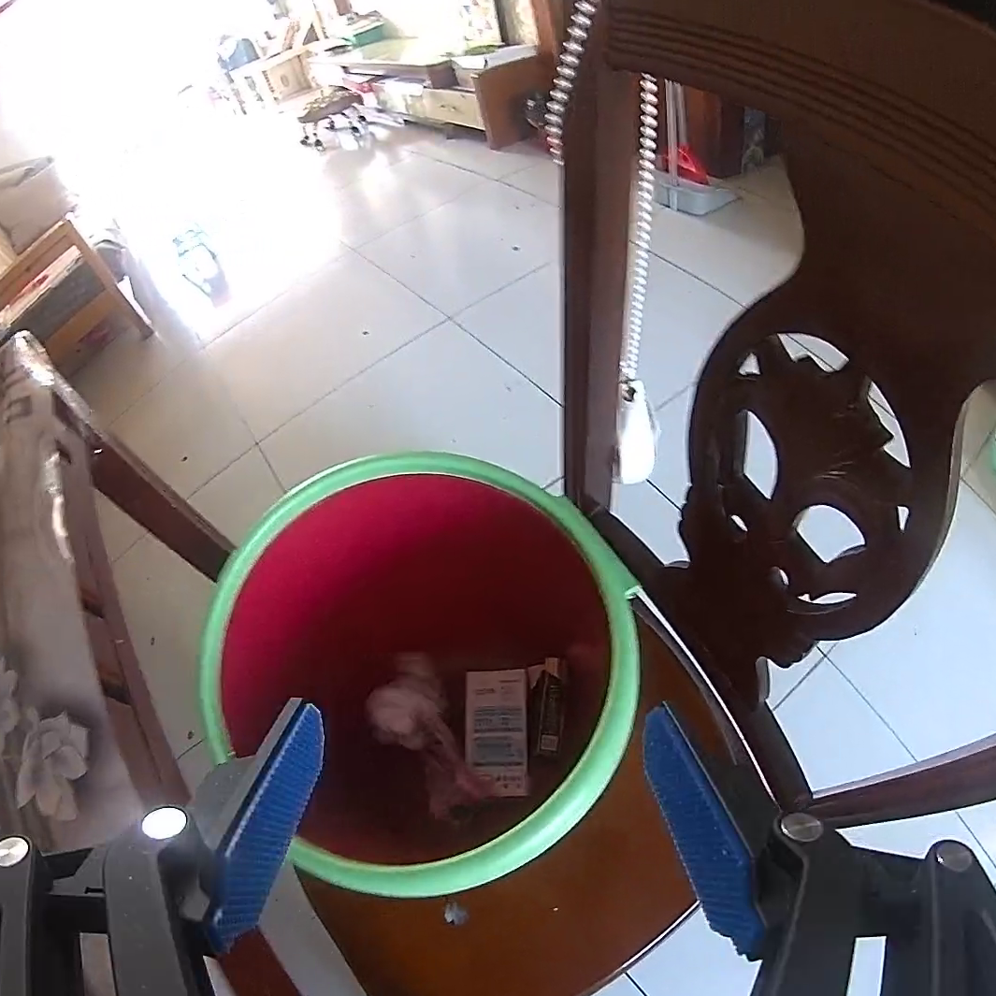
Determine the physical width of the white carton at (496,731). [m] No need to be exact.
0.05 metres
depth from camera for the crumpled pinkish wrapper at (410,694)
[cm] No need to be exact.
46 centimetres
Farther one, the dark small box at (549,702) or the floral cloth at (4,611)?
the dark small box
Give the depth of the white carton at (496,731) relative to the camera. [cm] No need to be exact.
46 centimetres
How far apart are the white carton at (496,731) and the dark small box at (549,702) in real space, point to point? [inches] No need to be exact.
2 inches
